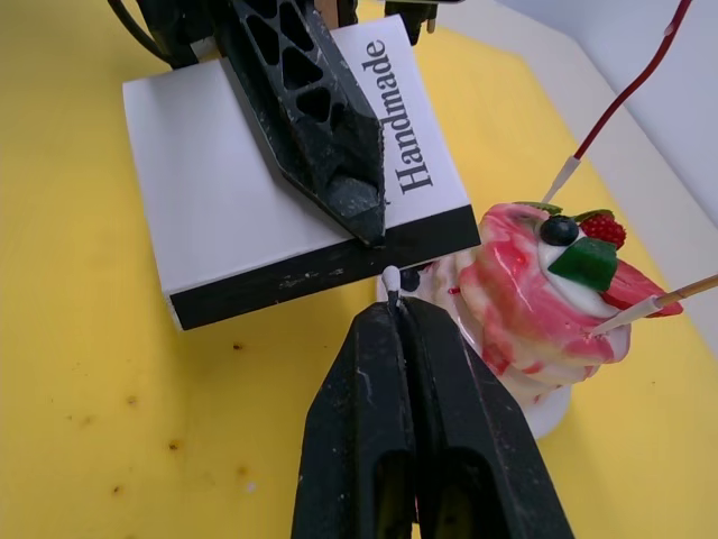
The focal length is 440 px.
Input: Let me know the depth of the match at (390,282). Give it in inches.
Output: Approx. 4.3 inches.
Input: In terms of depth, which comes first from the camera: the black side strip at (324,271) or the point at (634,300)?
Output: The black side strip at (324,271).
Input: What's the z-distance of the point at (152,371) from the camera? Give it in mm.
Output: Approx. 155 millimetres.
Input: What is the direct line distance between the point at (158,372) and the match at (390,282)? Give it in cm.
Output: Approx. 9.8 centimetres.
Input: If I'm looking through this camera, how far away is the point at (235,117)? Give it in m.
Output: Approx. 0.124 metres.
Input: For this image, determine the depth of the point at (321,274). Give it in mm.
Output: Approx. 117 millimetres.
